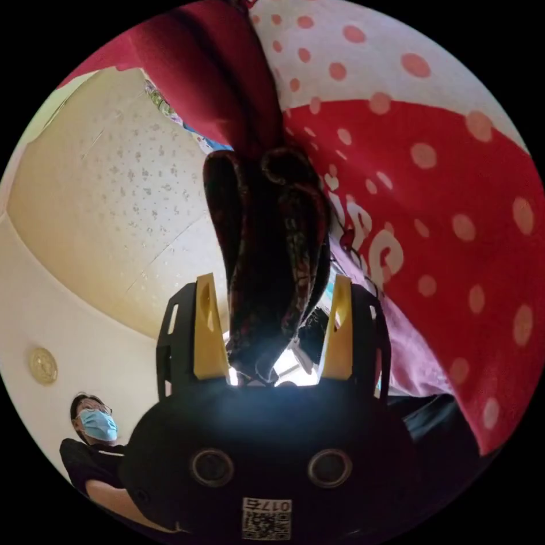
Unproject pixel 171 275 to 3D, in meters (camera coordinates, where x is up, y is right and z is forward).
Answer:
(-0.026, -1.041, 1.467)

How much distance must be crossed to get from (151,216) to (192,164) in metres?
0.53

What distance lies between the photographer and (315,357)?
749 mm

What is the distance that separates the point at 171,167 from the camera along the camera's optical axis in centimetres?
90.4

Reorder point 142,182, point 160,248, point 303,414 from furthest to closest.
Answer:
point 160,248 → point 142,182 → point 303,414

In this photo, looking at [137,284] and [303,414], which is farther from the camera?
[137,284]

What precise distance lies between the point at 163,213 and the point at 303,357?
1.43m

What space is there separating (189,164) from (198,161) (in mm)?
67

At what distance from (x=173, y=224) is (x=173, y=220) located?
42mm

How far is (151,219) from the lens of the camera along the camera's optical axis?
1.07 meters

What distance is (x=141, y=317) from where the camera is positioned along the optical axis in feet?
5.30

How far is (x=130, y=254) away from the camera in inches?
45.42

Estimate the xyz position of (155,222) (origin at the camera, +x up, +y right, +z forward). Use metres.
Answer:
(0.428, -0.973, 1.100)

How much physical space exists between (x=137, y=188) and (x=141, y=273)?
82.8 cm

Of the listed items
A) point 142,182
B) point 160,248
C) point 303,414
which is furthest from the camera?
point 160,248

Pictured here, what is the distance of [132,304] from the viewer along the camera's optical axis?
1456mm

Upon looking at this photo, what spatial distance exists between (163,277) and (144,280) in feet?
0.71

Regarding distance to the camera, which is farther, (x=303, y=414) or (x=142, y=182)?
(x=142, y=182)

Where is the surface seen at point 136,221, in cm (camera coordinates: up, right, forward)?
(43.7, -112.7, 102.5)

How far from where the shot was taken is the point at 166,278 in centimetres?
145.8

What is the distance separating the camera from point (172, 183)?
0.98 metres

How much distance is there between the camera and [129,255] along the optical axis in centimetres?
115.2
